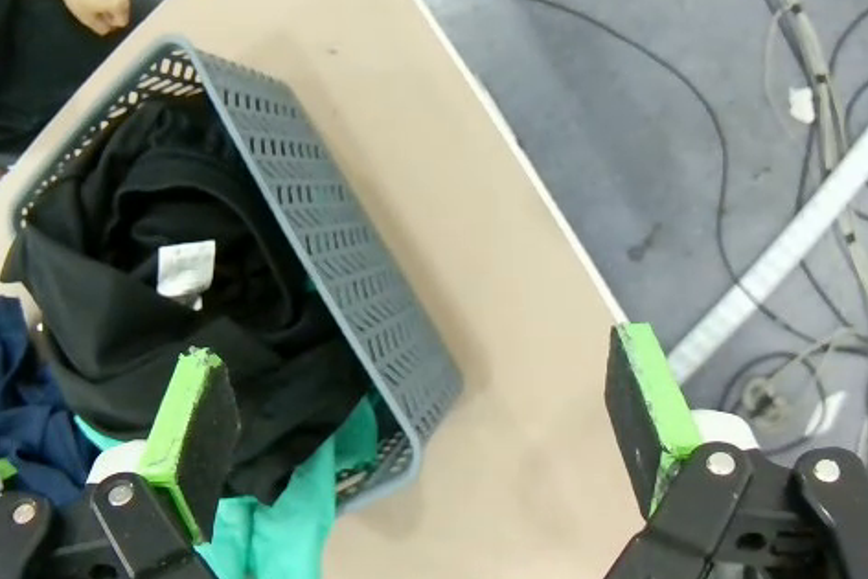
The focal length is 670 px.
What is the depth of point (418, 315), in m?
0.450
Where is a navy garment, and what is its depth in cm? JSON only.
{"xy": [6, 410], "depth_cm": 54.0}
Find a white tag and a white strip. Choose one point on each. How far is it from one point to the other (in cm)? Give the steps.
White tag: at (182, 263), depth ≈ 36.4 cm
White strip: at (811, 221), depth ≈ 113.7 cm
Gap in the image plane ≈ 86.3 cm
Depth gap = 113.7 - 36.4 = 77.3 cm
Total distance = √(gap in the image plane² + depth gap²) = √(86.3² + 77.3²) = 115.9 cm
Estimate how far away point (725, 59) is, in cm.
119.5
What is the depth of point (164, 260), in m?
0.361
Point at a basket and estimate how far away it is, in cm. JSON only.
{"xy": [383, 322], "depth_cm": 39.2}
